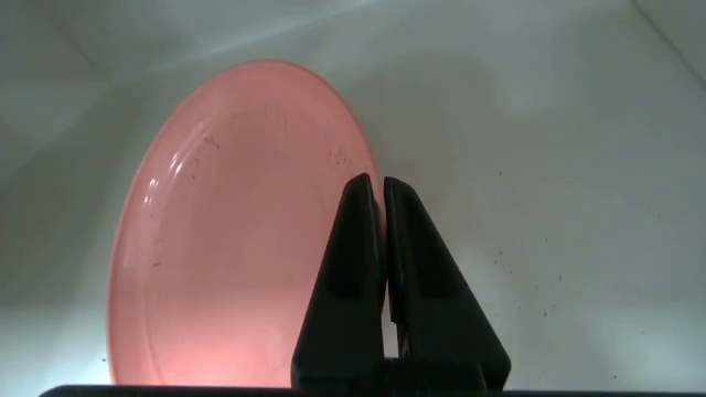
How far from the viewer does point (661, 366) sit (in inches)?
5.71

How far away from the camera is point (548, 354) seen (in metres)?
0.160

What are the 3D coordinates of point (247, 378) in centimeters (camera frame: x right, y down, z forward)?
(-4.6, 7.8, 15.6)

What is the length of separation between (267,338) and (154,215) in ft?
0.321

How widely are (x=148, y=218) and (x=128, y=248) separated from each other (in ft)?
0.064

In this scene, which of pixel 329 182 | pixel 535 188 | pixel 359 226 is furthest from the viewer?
pixel 535 188

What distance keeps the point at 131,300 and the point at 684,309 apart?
0.862 feet

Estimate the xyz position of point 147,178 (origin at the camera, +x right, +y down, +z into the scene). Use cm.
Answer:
(-11.4, -1.2, 20.0)

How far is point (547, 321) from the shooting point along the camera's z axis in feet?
0.556

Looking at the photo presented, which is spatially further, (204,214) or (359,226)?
(204,214)

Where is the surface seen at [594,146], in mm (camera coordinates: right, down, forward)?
(146, -33, 220)

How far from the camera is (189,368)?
0.171 metres

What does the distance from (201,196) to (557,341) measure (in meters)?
0.187

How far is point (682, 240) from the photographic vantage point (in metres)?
0.174

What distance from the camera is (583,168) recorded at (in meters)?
0.217

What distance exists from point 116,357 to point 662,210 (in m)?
0.291

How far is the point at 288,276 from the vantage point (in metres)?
0.161

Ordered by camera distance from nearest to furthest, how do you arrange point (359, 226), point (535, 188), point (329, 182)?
point (359, 226)
point (329, 182)
point (535, 188)

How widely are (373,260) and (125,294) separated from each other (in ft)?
0.540

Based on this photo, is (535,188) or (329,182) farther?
(535,188)

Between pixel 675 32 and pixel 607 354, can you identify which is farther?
pixel 675 32

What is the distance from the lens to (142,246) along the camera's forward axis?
19.8 cm

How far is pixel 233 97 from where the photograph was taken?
0.175 metres
